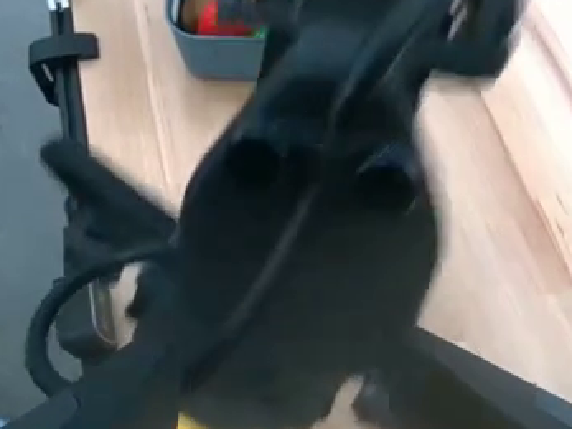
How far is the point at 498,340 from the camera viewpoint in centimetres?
38.6

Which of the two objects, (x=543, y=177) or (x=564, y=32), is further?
(x=564, y=32)

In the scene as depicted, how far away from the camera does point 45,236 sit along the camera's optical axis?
4.173 ft

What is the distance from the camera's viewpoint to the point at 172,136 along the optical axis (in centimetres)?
44.4

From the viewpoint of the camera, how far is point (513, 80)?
490mm

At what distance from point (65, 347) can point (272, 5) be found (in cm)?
25.3

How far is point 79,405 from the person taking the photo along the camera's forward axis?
0.065 meters

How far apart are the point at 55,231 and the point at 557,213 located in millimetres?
1148

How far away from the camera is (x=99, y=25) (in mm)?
492

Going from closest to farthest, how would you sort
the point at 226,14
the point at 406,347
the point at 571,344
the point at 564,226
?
the point at 406,347 → the point at 226,14 → the point at 571,344 → the point at 564,226

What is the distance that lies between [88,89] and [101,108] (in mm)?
24

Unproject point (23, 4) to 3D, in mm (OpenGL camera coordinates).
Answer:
(-795, 637, -1587)

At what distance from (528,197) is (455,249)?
0.078 m

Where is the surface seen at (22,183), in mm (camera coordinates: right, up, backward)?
(-682, 79, -1330)

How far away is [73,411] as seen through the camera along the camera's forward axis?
2.49 inches

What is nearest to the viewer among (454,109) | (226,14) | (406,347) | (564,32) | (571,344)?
(406,347)

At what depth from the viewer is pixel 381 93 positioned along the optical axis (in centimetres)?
10.2

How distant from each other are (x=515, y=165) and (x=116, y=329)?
0.338 meters

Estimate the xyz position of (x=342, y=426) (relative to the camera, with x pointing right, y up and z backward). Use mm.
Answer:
(37, -142, -353)

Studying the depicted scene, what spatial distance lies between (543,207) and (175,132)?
11.76 inches

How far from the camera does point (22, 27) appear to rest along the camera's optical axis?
1547 millimetres

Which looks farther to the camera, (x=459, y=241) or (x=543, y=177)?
(x=543, y=177)
